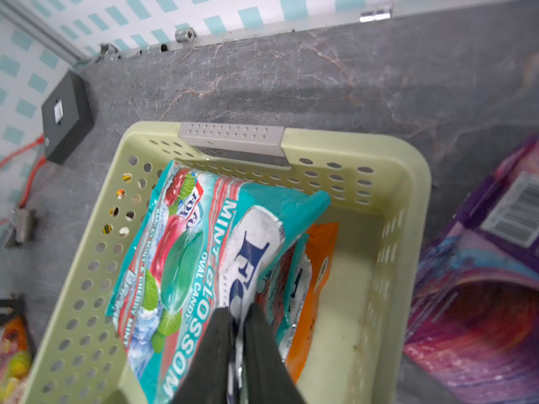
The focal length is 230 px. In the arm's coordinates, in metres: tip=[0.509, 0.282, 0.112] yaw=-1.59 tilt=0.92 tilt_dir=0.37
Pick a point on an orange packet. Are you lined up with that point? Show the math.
Orange packet: pixel (326, 251)
Going straight down, the gripper lands at: (292, 309)
Error right in the picture ≈ 0.030 m
Error up in the picture ≈ 0.038 m
Picture right, in the arm's axes = (cos(yaw), sin(yaw)) = (cos(-1.59), sin(-1.59)) = (-0.019, -1.000)
Picture up, in the arm's axes = (-sin(yaw), cos(yaw)) = (1.000, -0.019)
Move = error right × picture right + error up × picture up = 0.030 × (-0.019, -1.000) + 0.038 × (1.000, -0.019) = (0.037, -0.031) m
Target = tip + move = (0.509, 0.282) + (0.037, -0.031) = (0.546, 0.251) m
Length of the move = √(0.037² + (-0.031)²) = 0.048 m
Lined up (within 0.02 m)? 0.048 ≥ 0.02, so no
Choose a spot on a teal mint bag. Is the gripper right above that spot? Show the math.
Teal mint bag: pixel (177, 251)
Going straight down, the gripper lands at: (292, 309)
Error right in the picture ≈ -0.052 m
Error up in the picture ≈ 0.033 m
Picture right, in the arm's axes = (cos(yaw), sin(yaw)) = (cos(-1.59), sin(-1.59)) = (-0.019, -1.000)
Picture up, in the arm's axes = (-sin(yaw), cos(yaw)) = (1.000, -0.019)
Move = error right × picture right + error up × picture up = -0.052 × (-0.019, -1.000) + 0.033 × (1.000, -0.019) = (0.034, 0.051) m
Target = tip + move = (0.509, 0.282) + (0.034, 0.051) = (0.543, 0.333) m
Length of the move = √(0.034² + 0.051²) = 0.061 m
Lined up (within 0.02 m)? 0.061 ≥ 0.02, so no
